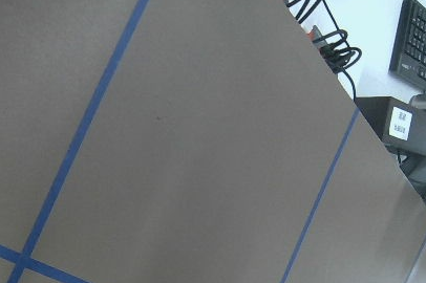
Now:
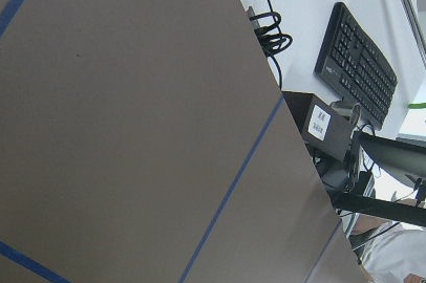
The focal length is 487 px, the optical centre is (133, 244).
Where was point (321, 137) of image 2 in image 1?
[404, 137]
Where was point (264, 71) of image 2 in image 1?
[337, 92]
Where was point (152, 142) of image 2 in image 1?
[233, 178]
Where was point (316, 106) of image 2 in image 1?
[395, 108]
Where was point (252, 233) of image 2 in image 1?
[341, 245]
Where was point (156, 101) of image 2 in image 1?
[233, 141]
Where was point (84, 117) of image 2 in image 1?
[169, 170]
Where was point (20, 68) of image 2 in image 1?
[111, 141]
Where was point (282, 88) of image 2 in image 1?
[356, 96]
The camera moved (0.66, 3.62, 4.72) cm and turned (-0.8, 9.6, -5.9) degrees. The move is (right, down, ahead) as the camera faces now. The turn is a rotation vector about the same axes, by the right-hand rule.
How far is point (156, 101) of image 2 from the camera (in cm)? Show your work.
In image 1: (233, 141)
Lens distortion: small
Corrected for the turn = (233, 141) rotated by (0.8, -9.6, 5.9) degrees = (160, 143)
Parallax in y = 143 - 101 = 42 px
Pixels from centre = 143 - 244 = -101 px
Depth = (focal length × move down - pixels from centre × move ahead) / parallax = (487 × 3.62 - (-101) × 4.72) / 42 = (1762.94 - (-476.72)) / 42 = 2239.66 / 42 = 53.3 cm
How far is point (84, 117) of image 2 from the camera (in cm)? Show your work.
In image 1: (169, 170)
Lens distortion: small
Corrected for the turn = (169, 170) rotated by (0.8, -9.6, 5.9) degrees = (95, 163)
Parallax in y = 163 - 117 = 46 px
Pixels from centre = 163 - 244 = -81 px
Depth = (focal length × move down - pixels from centre × move ahead) / parallax = (487 × 3.62 - (-81) × 4.72) / 46 = (1762.94 - (-382.32)) / 46 = 2145.26 / 46 = 46.6 cm
